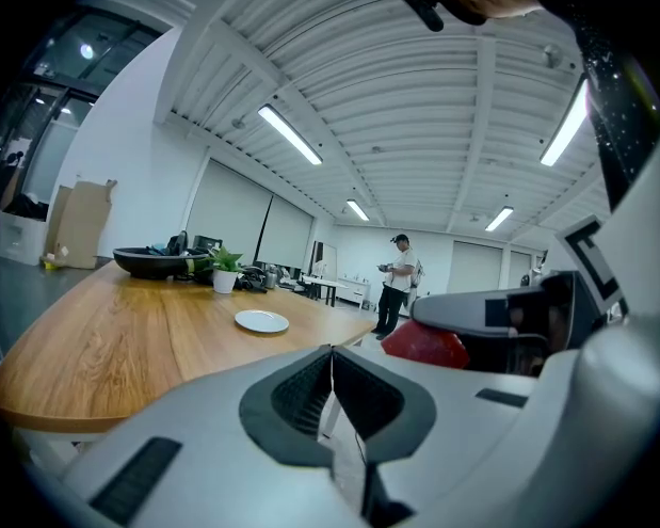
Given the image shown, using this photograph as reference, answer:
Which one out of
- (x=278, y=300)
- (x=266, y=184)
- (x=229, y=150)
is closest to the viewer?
(x=278, y=300)

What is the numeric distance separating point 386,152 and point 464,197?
1.677m

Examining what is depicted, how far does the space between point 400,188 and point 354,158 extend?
116.2 cm

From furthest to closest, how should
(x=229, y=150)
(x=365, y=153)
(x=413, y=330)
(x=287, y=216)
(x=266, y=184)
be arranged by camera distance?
(x=287, y=216)
(x=266, y=184)
(x=229, y=150)
(x=365, y=153)
(x=413, y=330)

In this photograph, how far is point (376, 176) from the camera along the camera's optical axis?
2.817 metres

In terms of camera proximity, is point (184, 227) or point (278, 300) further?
point (184, 227)

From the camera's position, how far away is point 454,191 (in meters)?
2.474

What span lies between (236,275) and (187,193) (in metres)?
2.945

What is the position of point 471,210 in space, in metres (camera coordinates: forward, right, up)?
(2.783, 3.127, 1.192)

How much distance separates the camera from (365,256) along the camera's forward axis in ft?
15.938

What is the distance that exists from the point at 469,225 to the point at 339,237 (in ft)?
12.914

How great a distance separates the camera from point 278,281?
3.452 meters

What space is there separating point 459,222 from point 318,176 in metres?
3.712

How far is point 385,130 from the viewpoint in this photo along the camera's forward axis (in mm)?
1744

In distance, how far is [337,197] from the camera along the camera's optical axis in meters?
4.131

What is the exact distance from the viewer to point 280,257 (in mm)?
4404

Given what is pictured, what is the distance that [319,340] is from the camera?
416 mm

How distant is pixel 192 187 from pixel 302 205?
9.222 ft

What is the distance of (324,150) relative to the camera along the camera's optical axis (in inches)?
96.19

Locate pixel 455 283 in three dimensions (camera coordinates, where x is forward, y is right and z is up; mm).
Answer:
(3668, 3384, -508)

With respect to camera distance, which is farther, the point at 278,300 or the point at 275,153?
the point at 275,153

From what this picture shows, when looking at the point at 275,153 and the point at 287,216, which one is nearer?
the point at 275,153

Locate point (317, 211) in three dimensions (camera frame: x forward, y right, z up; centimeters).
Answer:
(501.3, -41.1, 167.9)
